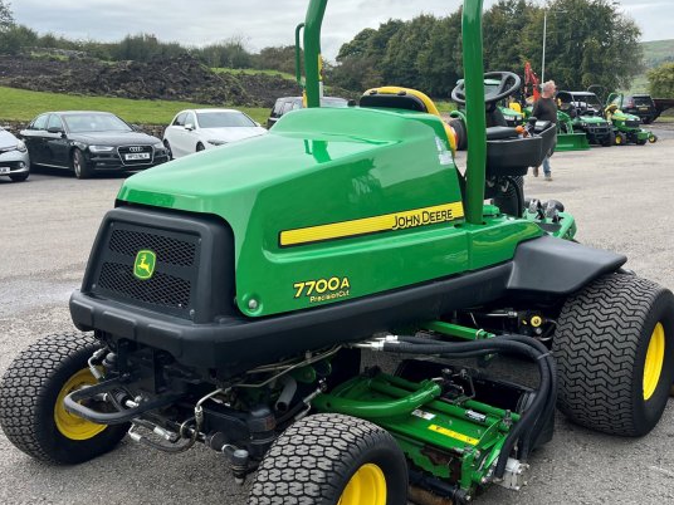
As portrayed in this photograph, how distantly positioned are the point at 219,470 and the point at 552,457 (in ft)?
4.98

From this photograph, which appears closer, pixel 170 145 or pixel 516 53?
pixel 170 145

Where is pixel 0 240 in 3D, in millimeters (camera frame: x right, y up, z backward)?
(-3723, 134, -8490)

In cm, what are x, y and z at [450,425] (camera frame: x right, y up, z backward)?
(47, -72, -303)

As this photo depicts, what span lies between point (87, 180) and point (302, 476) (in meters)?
13.4

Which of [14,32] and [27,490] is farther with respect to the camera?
[14,32]

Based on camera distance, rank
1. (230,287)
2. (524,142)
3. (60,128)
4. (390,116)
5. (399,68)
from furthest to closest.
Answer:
(399,68) → (60,128) → (524,142) → (390,116) → (230,287)

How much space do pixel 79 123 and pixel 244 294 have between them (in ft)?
46.9

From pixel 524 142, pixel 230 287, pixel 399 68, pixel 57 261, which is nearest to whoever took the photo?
pixel 230 287

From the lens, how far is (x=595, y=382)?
3328 mm

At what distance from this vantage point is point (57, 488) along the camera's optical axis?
3.21 meters

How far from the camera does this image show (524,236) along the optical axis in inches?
147

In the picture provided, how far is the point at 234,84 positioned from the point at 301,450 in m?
33.3

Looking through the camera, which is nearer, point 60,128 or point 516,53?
point 60,128

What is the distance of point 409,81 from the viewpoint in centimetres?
1979

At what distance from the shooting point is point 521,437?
9.71ft

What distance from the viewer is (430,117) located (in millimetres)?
3294

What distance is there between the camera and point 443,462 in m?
2.84

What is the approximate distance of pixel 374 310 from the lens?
2.88 m

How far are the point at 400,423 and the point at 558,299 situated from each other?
3.94 ft

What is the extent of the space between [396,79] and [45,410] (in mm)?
21026

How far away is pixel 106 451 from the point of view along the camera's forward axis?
3.47 meters

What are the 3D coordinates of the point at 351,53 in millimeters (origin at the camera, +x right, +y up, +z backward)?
(541, 7224, -26623)
